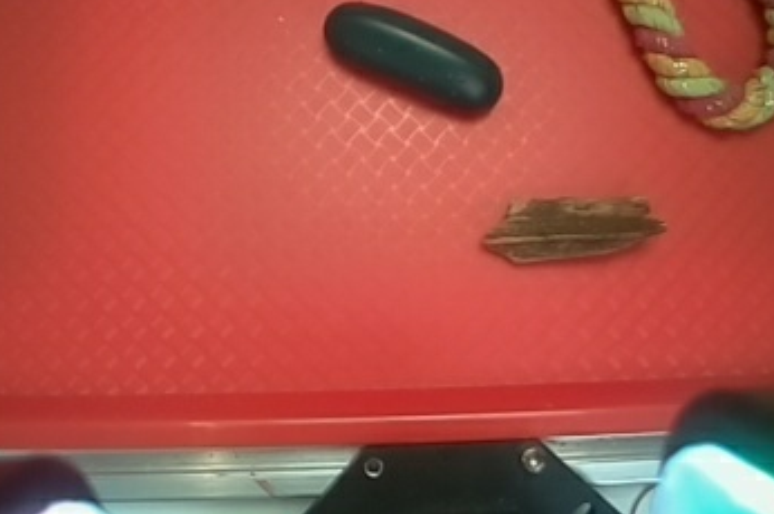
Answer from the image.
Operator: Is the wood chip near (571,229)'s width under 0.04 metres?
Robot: Yep.
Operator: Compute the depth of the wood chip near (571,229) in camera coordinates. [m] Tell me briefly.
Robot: Along the camera's viewing axis, the wood chip near (571,229) is 0.289 metres out.
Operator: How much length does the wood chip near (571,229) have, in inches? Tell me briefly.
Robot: Measured along its longest side, the wood chip near (571,229) is about 2.7 inches.
